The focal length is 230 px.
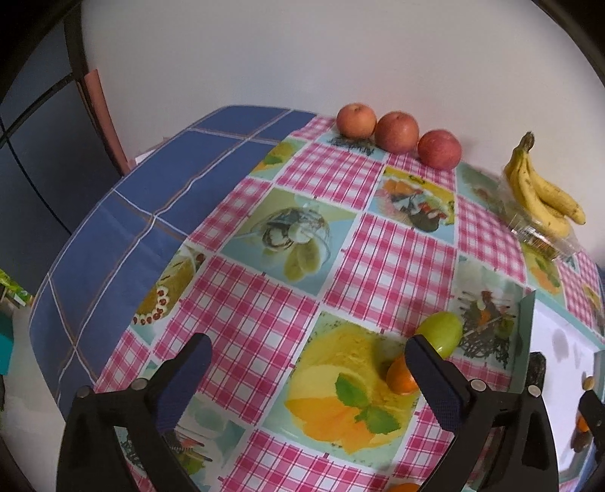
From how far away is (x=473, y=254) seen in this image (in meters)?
0.228

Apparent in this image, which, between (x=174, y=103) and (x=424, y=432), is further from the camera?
(x=174, y=103)

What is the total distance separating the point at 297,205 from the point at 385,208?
0.351 feet

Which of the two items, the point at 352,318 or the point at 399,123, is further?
the point at 399,123

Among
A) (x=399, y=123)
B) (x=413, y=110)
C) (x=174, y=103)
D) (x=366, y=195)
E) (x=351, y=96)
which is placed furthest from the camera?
(x=174, y=103)

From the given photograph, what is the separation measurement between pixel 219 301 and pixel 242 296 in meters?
0.023

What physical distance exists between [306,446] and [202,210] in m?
0.281

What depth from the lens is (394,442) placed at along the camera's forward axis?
0.140 metres

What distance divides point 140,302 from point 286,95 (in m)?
0.489

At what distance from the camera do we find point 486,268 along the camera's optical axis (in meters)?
0.218

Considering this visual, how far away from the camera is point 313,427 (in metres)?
0.151

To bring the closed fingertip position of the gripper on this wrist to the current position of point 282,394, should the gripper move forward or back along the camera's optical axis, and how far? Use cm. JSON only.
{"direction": "forward", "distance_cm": 3.5}

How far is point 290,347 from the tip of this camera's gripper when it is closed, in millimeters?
66

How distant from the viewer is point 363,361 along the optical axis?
0.587 feet

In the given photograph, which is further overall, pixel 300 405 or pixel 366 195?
pixel 366 195

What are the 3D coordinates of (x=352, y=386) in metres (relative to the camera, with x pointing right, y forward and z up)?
(0.037, 0.168, -0.097)

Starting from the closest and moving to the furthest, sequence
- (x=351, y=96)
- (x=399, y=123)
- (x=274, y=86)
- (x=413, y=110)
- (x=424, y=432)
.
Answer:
(x=424, y=432)
(x=399, y=123)
(x=413, y=110)
(x=351, y=96)
(x=274, y=86)

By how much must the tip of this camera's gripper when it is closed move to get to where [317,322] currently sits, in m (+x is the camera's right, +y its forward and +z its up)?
(0.010, 0.067, -0.014)

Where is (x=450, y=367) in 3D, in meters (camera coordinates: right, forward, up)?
(0.058, 0.074, -0.041)

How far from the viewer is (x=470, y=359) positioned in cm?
17.1

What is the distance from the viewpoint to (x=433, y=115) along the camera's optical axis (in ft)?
1.039

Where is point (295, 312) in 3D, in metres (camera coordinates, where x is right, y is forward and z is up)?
(-0.010, 0.202, -0.041)

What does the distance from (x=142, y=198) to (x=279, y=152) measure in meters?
0.233

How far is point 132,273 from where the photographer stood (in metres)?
0.223

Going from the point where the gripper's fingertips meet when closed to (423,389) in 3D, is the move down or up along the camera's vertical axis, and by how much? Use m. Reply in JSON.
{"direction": "down", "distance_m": 0.020}

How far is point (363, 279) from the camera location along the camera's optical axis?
21.9cm

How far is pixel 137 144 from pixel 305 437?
1270 mm
